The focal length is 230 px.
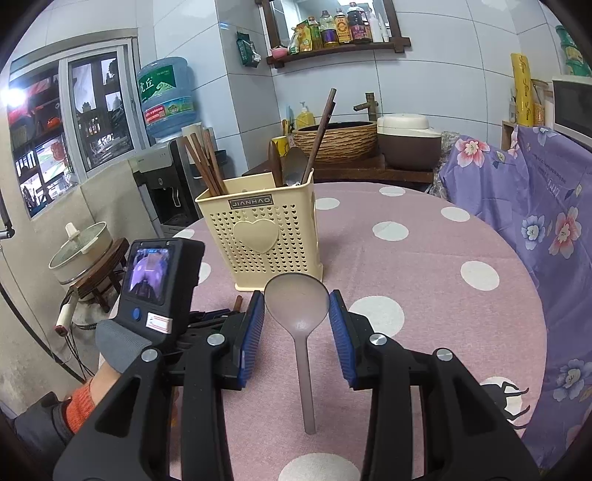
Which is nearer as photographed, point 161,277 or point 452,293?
point 161,277

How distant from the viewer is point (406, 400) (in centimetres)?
4.8

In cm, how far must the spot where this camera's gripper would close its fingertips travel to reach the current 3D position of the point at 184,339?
9.1

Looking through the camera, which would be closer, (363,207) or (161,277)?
(161,277)

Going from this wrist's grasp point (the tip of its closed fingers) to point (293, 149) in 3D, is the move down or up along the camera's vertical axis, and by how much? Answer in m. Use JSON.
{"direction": "up", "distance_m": 0.147}

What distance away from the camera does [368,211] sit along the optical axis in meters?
0.482

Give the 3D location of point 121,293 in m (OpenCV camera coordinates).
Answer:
(-0.157, 0.050, 0.155)

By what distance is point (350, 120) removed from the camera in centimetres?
107.3

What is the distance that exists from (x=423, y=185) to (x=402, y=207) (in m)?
0.331

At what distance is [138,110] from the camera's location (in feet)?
2.806

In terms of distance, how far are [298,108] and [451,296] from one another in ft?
4.021

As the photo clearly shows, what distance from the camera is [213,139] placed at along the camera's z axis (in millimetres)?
998

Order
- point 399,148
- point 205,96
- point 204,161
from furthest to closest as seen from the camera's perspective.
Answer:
point 205,96, point 399,148, point 204,161

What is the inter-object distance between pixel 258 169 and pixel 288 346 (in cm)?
89.2

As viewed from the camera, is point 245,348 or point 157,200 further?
point 157,200

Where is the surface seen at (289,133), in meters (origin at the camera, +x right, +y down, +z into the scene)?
(-0.040, -0.581, 1.166)

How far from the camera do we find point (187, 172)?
86.9cm

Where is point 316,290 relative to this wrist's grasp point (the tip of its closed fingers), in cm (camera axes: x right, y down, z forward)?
(1.0, -0.7, 0.1)

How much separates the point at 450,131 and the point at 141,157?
4.975 feet

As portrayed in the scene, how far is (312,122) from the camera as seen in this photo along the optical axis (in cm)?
112.8

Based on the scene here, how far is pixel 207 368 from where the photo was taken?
0.062 meters

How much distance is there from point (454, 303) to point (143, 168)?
48.48 inches

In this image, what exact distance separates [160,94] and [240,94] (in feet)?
1.233

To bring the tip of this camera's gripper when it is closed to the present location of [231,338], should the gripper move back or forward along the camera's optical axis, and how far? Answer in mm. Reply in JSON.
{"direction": "back", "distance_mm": 46}

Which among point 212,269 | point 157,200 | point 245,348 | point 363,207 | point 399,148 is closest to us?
point 245,348

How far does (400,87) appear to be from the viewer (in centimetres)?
86.3

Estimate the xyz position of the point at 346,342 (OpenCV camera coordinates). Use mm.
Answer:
(20, 42, 83)
